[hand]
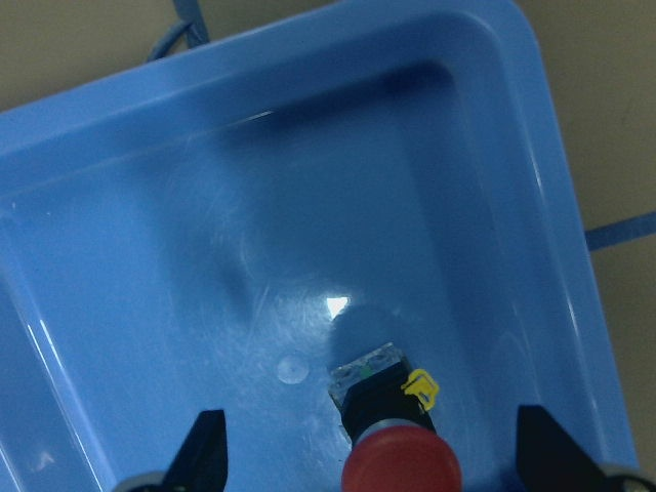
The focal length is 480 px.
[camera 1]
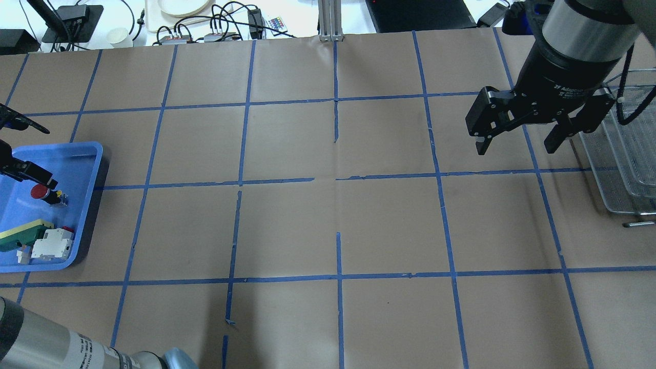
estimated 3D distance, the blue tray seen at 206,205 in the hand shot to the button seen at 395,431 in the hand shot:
12.0 cm
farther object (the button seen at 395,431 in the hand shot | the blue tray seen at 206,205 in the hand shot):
the blue tray
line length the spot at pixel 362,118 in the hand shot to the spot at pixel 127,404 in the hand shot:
16.6 cm
